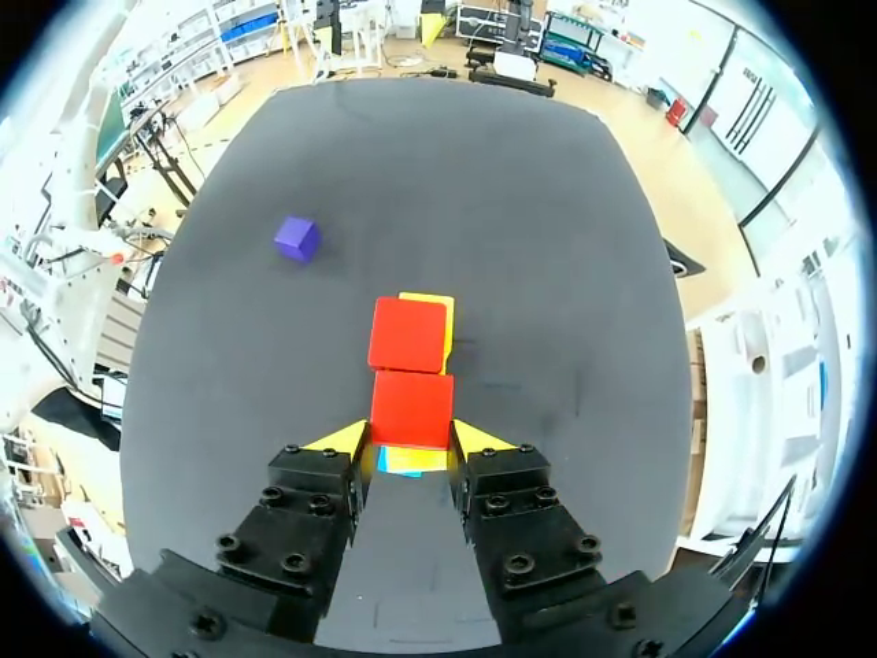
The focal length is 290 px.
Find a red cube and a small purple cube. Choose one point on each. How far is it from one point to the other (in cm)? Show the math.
Red cube: at (413, 403), depth ≈ 11.4 cm
Small purple cube: at (296, 239), depth ≈ 23.9 cm
Gap in the image plane ≈ 15.2 cm
Depth gap = 23.9 - 11.4 = 12.5 cm
Distance = sqrt(gap in the image plane^2 + depth gap^2) = sqrt(15.2^2 + 12.5^2) = 19.7 cm
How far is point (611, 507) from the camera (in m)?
0.184
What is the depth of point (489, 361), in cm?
23.4
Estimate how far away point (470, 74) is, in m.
1.615
